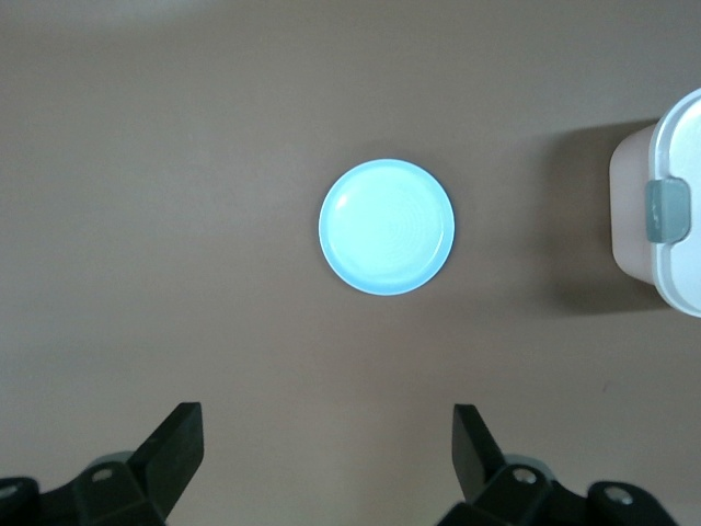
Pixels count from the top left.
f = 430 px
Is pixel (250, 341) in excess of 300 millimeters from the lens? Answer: Yes.
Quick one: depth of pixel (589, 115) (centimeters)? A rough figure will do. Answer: In this image, the depth of pixel (589, 115) is roughly 56 centimeters.
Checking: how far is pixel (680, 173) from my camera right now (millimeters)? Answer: In camera coordinates, pixel (680, 173) has a depth of 422 millimeters.
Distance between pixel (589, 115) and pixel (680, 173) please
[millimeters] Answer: The straight-line distance between pixel (589, 115) and pixel (680, 173) is 179 millimeters.
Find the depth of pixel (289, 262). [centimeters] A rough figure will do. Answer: Along the camera's viewing axis, pixel (289, 262) is 62 centimeters out.
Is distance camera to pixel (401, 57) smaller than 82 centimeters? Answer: Yes.
